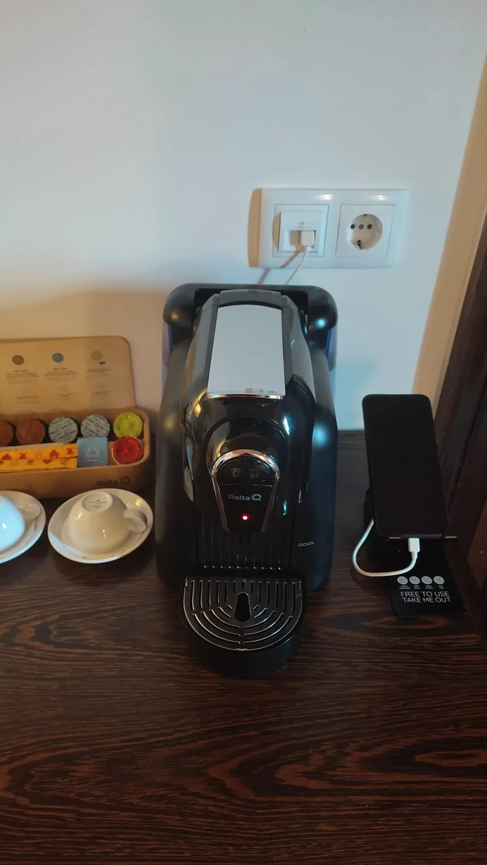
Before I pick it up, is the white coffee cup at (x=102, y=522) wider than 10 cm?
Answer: no
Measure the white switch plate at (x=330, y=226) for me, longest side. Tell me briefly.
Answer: Roughly 14.7 cm at its longest.
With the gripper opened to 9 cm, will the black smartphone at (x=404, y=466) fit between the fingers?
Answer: yes
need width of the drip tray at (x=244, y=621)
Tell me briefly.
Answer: Probably around 10.3 cm.
